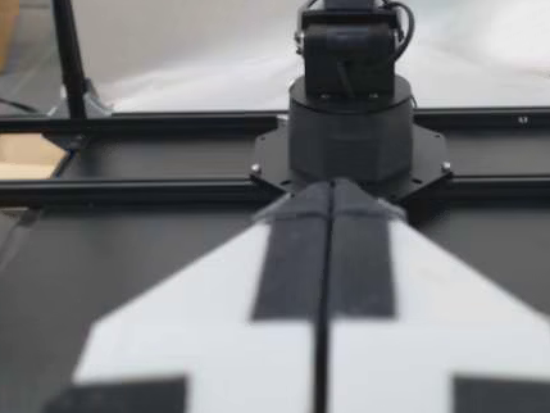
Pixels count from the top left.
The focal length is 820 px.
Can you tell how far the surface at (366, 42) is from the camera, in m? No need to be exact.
Approx. 0.65 m.
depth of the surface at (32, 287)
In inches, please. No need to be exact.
Approx. 29 in.
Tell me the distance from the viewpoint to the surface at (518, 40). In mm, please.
Approx. 1067 mm.
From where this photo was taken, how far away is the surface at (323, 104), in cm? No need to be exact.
Approx. 70 cm.
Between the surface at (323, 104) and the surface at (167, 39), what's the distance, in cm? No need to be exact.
Approx. 40 cm.
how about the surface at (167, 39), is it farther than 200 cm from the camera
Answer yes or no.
No.
